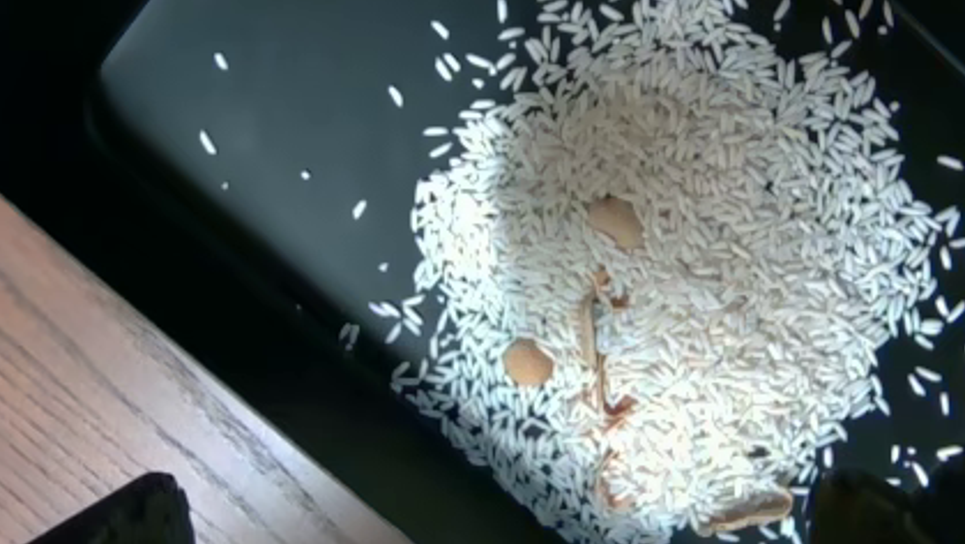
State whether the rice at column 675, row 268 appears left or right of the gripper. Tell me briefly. My answer: right.
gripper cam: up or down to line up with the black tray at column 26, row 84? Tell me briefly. In the picture, up.
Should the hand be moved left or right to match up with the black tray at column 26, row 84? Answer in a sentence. The answer is left.
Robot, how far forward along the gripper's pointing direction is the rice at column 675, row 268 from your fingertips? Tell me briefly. 10.6cm more.
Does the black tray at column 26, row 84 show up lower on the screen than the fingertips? No.
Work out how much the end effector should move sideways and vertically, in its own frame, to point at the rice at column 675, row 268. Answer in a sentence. Shift 4.9cm right and 2.1cm down.
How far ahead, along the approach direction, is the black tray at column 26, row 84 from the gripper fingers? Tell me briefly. 11.4cm or so.
